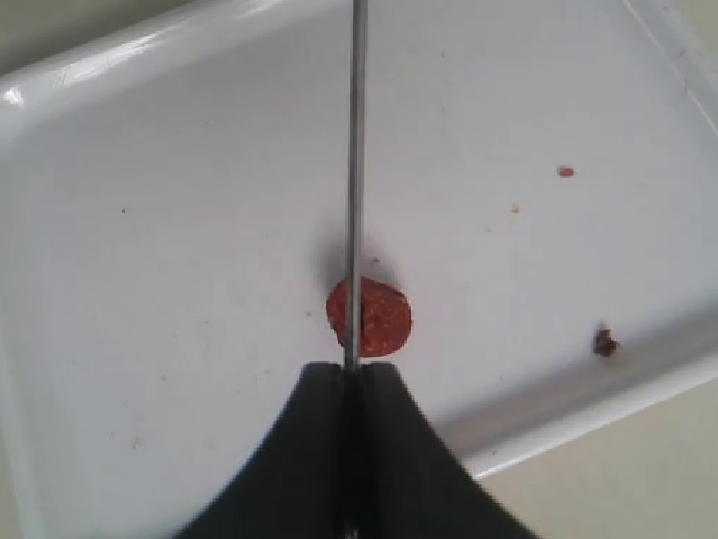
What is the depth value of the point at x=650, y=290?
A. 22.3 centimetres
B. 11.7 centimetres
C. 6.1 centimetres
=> A.
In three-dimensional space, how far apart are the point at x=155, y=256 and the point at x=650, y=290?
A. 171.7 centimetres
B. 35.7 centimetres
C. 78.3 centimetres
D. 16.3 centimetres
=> D.
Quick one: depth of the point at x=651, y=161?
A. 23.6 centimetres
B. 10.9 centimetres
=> A.
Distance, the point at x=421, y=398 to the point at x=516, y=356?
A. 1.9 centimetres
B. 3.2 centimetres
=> B.
